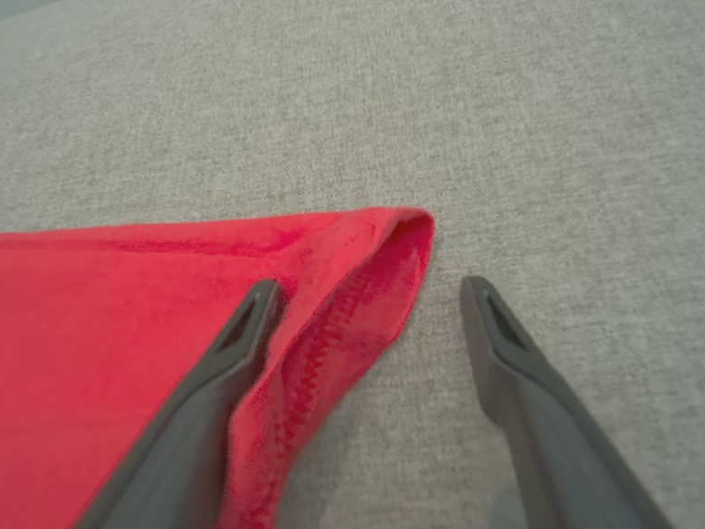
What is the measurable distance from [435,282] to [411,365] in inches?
0.83

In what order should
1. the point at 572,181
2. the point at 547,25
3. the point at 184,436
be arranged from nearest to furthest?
the point at 184,436, the point at 572,181, the point at 547,25

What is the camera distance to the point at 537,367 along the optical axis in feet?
0.258

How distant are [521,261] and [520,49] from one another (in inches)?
3.05

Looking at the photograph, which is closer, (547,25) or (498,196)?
(498,196)

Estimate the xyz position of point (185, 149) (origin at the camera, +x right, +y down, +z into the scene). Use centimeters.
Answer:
(-5.5, -3.8, 14.9)

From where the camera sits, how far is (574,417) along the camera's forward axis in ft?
0.228

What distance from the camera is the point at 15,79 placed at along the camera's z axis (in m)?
0.201

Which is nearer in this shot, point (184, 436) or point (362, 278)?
point (184, 436)

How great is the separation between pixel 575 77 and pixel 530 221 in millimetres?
54

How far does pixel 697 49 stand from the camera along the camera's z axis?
0.417 feet

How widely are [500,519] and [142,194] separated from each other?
0.433ft

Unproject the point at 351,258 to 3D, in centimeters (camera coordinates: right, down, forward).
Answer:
(0.0, -0.1, 10.3)

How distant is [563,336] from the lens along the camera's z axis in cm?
9.7

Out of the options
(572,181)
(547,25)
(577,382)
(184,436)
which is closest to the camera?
(184,436)

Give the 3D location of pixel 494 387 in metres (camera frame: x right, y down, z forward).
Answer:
(0.026, 0.023, 0.082)

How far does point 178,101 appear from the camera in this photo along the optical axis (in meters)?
0.163

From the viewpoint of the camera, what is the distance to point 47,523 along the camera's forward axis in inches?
3.94

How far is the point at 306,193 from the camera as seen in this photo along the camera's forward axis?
13.0 cm

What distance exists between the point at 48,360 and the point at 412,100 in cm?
12.6

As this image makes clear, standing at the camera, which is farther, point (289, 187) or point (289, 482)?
point (289, 187)

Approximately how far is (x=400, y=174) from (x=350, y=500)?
8.2 centimetres

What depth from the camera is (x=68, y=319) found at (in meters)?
0.122
